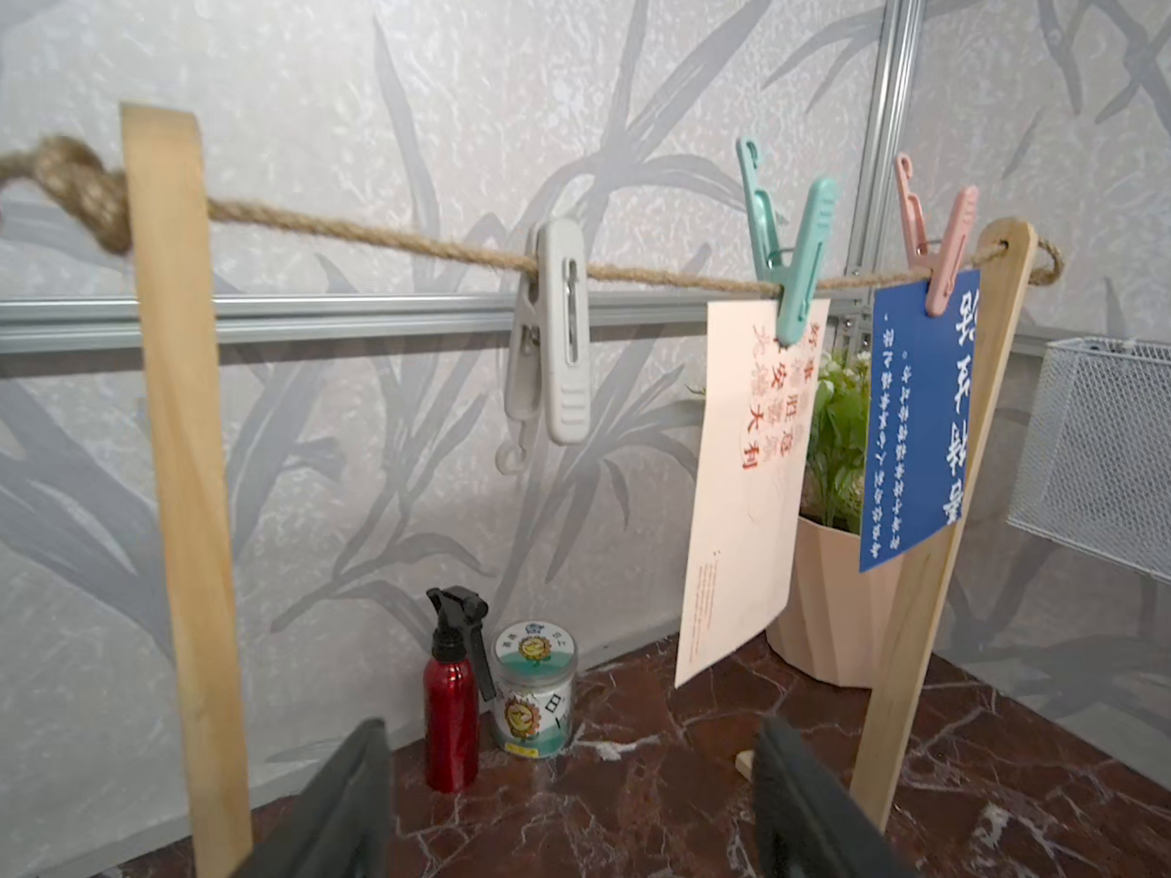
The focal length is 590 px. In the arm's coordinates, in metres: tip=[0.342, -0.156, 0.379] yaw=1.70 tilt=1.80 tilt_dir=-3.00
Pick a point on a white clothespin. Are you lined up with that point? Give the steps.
White clothespin: at (555, 331)
Where the gripper would land if lowered straight down: below the picture
Offset right in the picture ≈ -0.007 m
Offset up in the picture ≈ 0.080 m
Picture right, in the arm's axes = (cos(yaw), sin(yaw)) = (cos(1.70), sin(1.70)) = (-0.129, 0.992)
Picture up, in the arm's axes = (-sin(yaw), cos(yaw)) = (-0.992, -0.129)
Move = offset right × picture right + offset up × picture up = -0.007 × (-0.129, 0.992) + 0.080 × (-0.992, -0.129) = (-0.078, -0.017) m
Target = tip + move = (0.342, -0.156) + (-0.078, -0.017) = (0.264, -0.173) m
Distance to move = √((-0.078)² + (-0.017)²) = 0.080 m
Lined up (within 0.02 m)? 0.080 ≥ 0.02, so no
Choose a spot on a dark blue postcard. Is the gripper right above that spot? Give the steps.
Dark blue postcard: at (915, 422)
Where the gripper would land if lowered straight down: below the picture
Offset right in the picture ≈ 0.185 m
Offset up in the picture ≈ 0.228 m
Picture right, in the arm's axes = (cos(yaw), sin(yaw)) = (cos(1.70), sin(1.70)) = (-0.129, 0.992)
Picture up, in the arm's axes = (-sin(yaw), cos(yaw)) = (-0.992, -0.129)
Move = offset right × picture right + offset up × picture up = 0.185 × (-0.129, 0.992) + 0.228 × (-0.992, -0.129) = (-0.250, 0.154) m
Target = tip + move = (0.342, -0.156) + (-0.250, 0.154) = (0.092, -0.002) m
Distance to move = √((-0.250)² + 0.154²) = 0.294 m
Lined up (within 0.02 m)? 0.294 ≥ 0.02, so no
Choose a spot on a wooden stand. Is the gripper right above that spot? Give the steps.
Wooden stand: at (187, 477)
Where the gripper would land if lowered straight down: below the picture
Offset right in the picture ≈ -0.079 m
Offset up in the picture ≈ 0.033 m
Picture right, in the arm's axes = (cos(yaw), sin(yaw)) = (cos(1.70), sin(1.70)) = (-0.129, 0.992)
Picture up, in the arm's axes = (-sin(yaw), cos(yaw)) = (-0.992, -0.129)
Move = offset right × picture right + offset up × picture up = -0.079 × (-0.129, 0.992) + 0.033 × (-0.992, -0.129) = (-0.023, -0.083) m
Target = tip + move = (0.342, -0.156) + (-0.023, -0.083) = (0.319, -0.239) m
Distance to move = √((-0.023)² + (-0.083)²) = 0.086 m
Lined up (within 0.02 m)? 0.086 ≥ 0.02, so no
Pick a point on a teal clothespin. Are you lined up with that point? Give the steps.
Teal clothespin: at (804, 253)
Where the gripper would land if lowered straight down: below the picture
Offset right in the picture ≈ 0.084 m
Offset up in the picture ≈ 0.148 m
Picture right, in the arm's axes = (cos(yaw), sin(yaw)) = (cos(1.70), sin(1.70)) = (-0.129, 0.992)
Picture up, in the arm's axes = (-sin(yaw), cos(yaw)) = (-0.992, -0.129)
Move = offset right × picture right + offset up × picture up = 0.084 × (-0.129, 0.992) + 0.148 × (-0.992, -0.129) = (-0.158, 0.064) m
Target = tip + move = (0.342, -0.156) + (-0.158, 0.064) = (0.184, -0.092) m
Distance to move = √((-0.158)² + 0.064²) = 0.170 m
Lined up (within 0.02 m)? 0.170 ≥ 0.02, so no
